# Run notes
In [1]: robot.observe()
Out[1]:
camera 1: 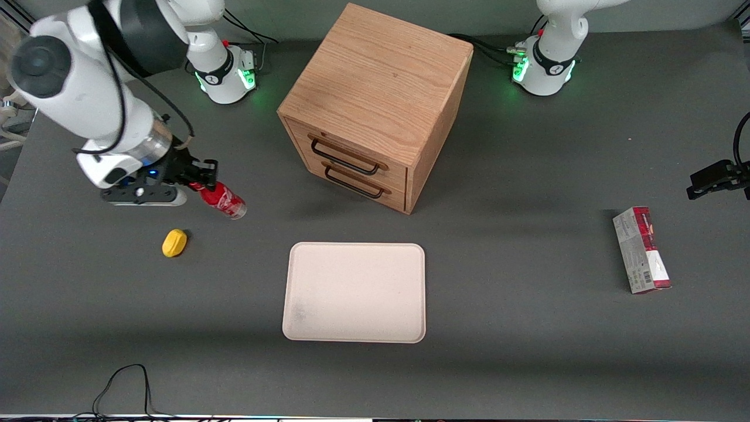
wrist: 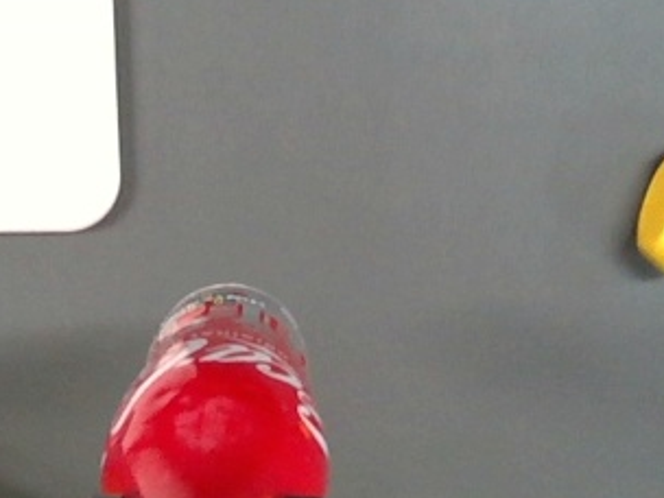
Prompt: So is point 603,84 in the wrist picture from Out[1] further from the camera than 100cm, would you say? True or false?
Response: false

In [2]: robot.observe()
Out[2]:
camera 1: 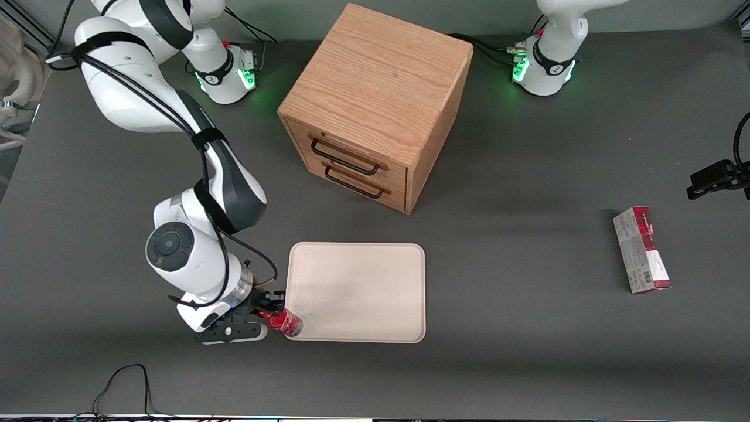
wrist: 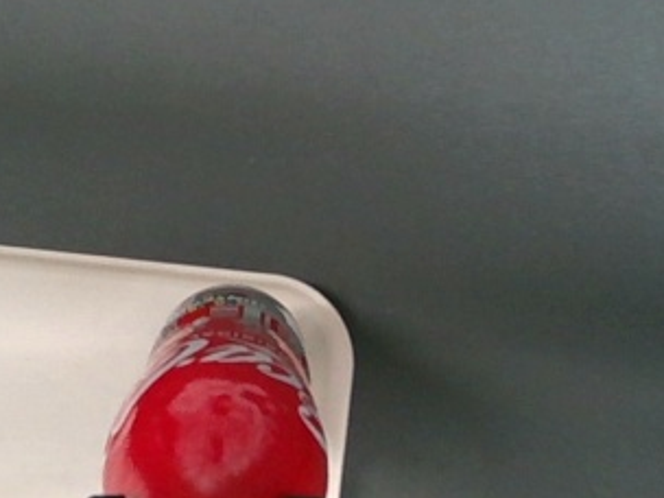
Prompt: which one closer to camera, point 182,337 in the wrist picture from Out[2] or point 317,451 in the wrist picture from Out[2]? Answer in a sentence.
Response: Point 317,451 in the wrist picture from Out[2] is closer to the camera.

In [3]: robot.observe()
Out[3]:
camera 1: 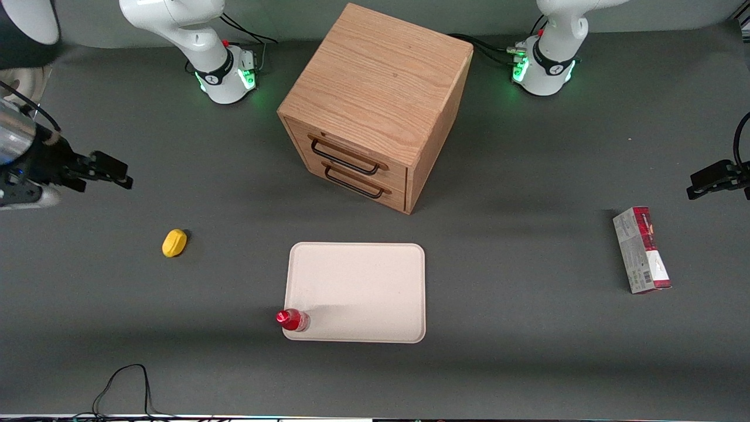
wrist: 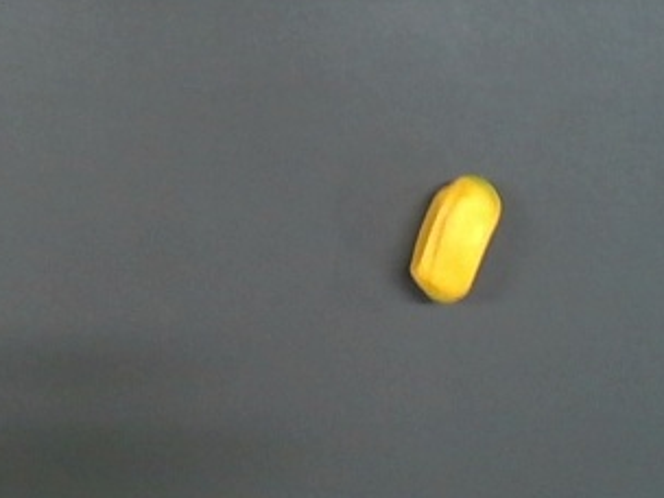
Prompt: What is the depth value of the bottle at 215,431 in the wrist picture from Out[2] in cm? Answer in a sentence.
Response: It's about 15.7cm away.

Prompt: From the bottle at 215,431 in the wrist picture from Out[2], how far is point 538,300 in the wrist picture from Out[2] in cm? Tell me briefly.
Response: Roughly 21.5cm in a straight line.

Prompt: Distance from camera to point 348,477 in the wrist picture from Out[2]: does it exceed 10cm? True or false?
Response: true

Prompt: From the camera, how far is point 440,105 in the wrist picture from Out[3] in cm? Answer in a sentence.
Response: Its depth is about 57.2cm.

